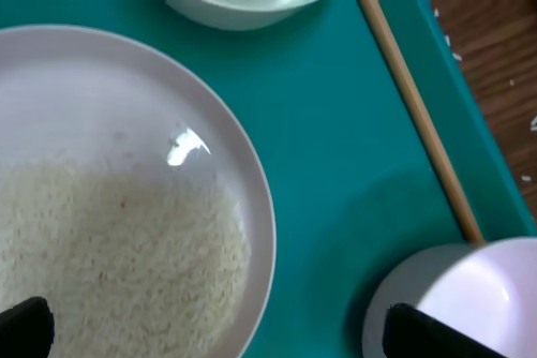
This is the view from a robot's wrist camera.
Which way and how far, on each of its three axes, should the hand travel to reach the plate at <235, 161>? Move the gripper 8 mm to the right, 12 mm up and 88 mm forward.
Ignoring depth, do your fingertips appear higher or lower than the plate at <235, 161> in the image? The fingertips are lower in the image.
